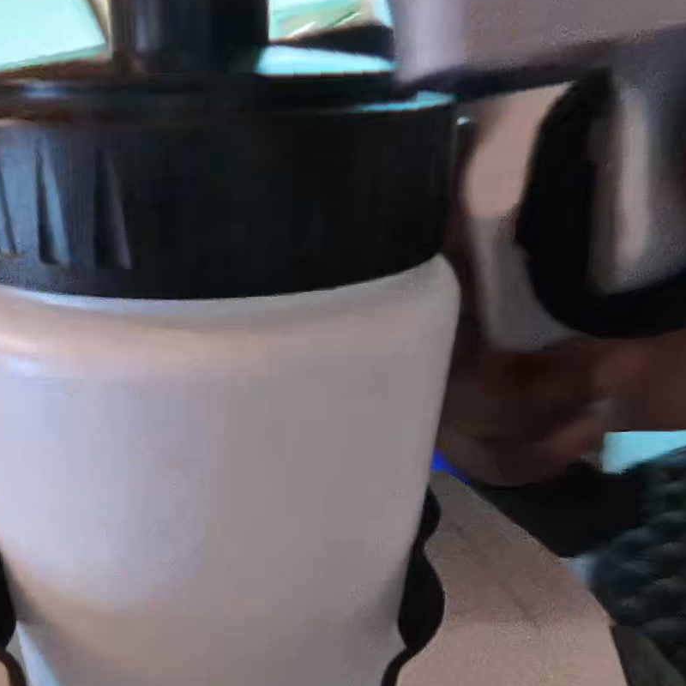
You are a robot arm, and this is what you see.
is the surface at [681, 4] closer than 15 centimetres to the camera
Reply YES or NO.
YES.
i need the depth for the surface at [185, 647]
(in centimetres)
7.9
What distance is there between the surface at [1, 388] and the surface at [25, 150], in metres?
0.024
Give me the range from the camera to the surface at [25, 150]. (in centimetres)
6.6
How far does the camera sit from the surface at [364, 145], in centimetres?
7.2
